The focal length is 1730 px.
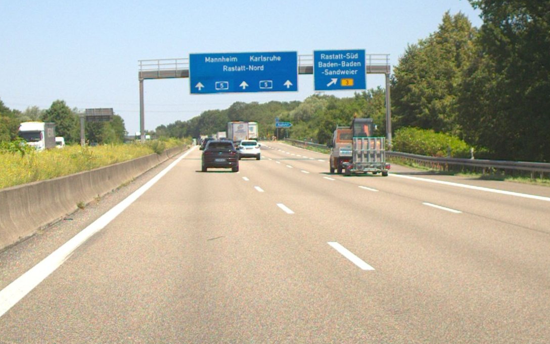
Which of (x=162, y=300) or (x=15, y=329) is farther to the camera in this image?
(x=162, y=300)

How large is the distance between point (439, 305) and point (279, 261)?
614cm

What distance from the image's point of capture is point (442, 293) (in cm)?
1793

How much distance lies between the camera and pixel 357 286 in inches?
737

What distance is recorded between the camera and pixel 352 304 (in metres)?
16.7

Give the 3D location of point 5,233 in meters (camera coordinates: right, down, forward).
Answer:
(-3.76, 0.86, 24.08)

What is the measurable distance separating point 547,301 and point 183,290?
12.4ft

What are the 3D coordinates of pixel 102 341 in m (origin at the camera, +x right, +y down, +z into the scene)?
(-1.34, 1.31, 13.39)

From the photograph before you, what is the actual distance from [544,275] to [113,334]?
25.9 ft

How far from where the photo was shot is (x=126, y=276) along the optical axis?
19.9 metres

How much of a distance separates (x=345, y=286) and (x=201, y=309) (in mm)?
3015

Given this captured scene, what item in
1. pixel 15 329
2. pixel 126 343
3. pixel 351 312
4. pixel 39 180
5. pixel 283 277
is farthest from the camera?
pixel 39 180

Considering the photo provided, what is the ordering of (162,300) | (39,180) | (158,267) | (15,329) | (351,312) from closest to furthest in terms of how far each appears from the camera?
(15,329) < (351,312) < (162,300) < (158,267) < (39,180)

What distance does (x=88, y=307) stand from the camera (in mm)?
16150

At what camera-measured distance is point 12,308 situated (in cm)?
1595

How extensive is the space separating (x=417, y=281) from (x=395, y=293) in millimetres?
1699

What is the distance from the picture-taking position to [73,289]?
1815 centimetres

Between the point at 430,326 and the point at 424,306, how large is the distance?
1.81m

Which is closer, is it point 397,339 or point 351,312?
point 397,339

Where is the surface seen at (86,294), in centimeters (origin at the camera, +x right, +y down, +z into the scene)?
(-191, 124, 1754)

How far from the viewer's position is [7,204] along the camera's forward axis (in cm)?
2518

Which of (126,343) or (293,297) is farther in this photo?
(293,297)

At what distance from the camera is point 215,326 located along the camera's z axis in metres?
14.6
